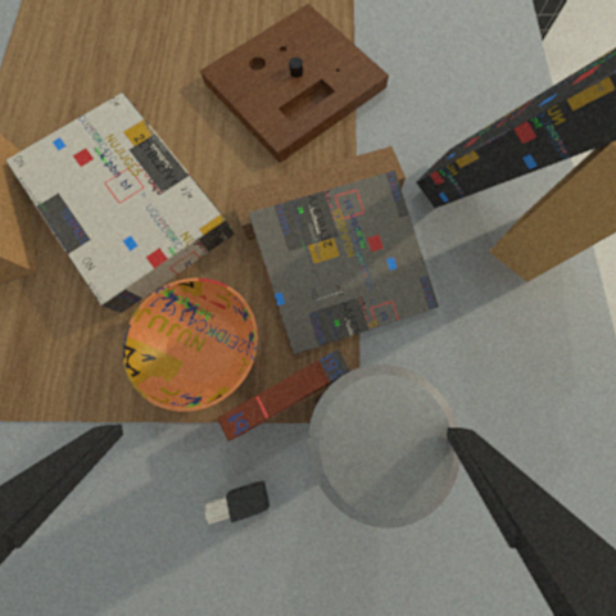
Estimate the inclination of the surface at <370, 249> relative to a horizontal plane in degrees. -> 14°
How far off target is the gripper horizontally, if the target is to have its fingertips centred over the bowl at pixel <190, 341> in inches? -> 3.6 inches
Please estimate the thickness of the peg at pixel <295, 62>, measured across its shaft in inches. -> 0.5 inches
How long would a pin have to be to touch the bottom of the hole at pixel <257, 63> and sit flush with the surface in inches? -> 0.3 inches
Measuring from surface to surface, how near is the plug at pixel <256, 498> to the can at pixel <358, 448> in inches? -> 1.9 inches
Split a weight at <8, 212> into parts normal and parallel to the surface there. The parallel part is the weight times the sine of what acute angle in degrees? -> 90°
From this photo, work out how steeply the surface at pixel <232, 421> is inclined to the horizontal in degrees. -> 0°
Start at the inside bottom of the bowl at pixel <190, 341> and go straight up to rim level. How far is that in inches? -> 0.9 inches
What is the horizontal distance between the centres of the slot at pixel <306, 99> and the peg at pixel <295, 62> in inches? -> 1.3 inches
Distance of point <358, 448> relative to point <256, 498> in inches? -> 5.6 inches
